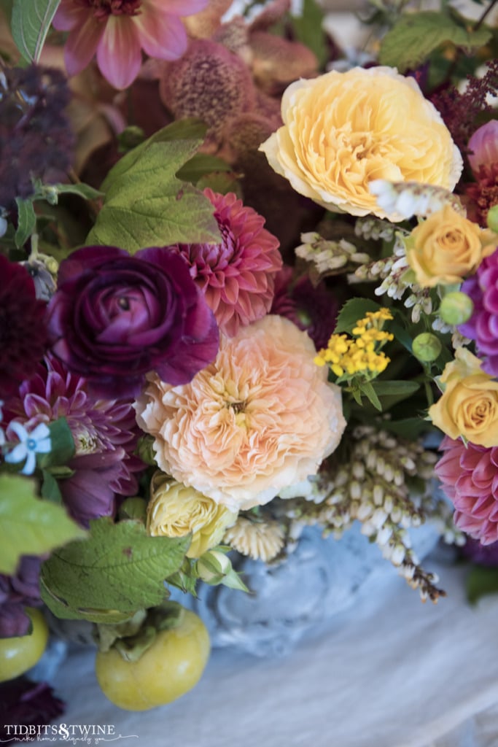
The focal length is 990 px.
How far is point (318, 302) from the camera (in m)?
0.49
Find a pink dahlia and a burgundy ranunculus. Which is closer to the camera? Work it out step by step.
Pink dahlia: at (89, 435), depth ≈ 42.4 cm
Burgundy ranunculus: at (130, 319), depth ≈ 37.6 cm
Compare the depths: 37.6 < 42.4
Closer: burgundy ranunculus
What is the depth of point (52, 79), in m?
0.39
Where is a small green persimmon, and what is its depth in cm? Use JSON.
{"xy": [156, 667], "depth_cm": 47.5}
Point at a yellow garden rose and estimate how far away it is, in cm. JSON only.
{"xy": [360, 138], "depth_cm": 44.0}
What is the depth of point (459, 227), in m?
0.37
